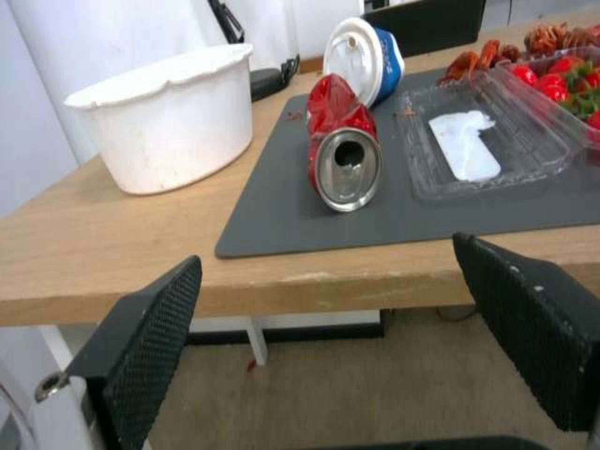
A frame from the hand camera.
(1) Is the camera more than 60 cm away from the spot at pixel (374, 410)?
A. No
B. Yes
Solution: B
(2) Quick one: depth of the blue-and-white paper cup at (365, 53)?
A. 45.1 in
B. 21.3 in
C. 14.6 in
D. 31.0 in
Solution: C
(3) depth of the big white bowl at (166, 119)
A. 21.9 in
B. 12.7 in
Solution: B
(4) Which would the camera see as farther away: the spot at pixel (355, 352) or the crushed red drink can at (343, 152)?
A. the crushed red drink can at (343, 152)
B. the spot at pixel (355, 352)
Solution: B
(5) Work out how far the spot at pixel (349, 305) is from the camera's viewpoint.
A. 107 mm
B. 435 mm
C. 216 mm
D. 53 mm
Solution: C
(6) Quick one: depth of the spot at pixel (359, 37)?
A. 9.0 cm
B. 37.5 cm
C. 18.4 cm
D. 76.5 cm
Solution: B
